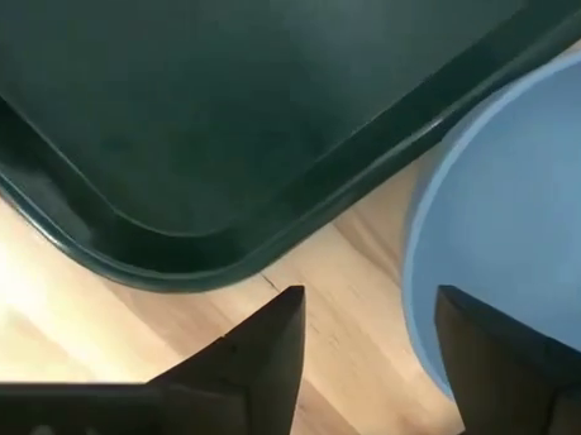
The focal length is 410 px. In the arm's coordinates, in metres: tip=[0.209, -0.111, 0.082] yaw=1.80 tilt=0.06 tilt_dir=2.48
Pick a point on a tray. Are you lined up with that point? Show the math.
Tray: at (180, 127)
Where the gripper would land: (348, 215)
Offset right in the image ~ -0.074 m
Offset up in the image ~ 0.038 m
Image right, in the arm's axes = (cos(yaw), sin(yaw)) = (cos(1.80), sin(1.80)) = (-0.227, 0.974)
Image up, in the arm's axes = (-sin(yaw), cos(yaw)) = (-0.974, -0.227)
Move = offset right * image right + offset up * image up = -0.074 * (-0.227, 0.974) + 0.038 * (-0.974, -0.227) = (-0.020, -0.081) m
New position = tip + move = (0.209, -0.111) + (-0.020, -0.081) = (0.189, -0.192) m
Distance to move = sqrt((-0.020)**2 + (-0.081)**2) = 0.083 m
Lined up (within 0.02 m)? 0.083 >= 0.02, so no
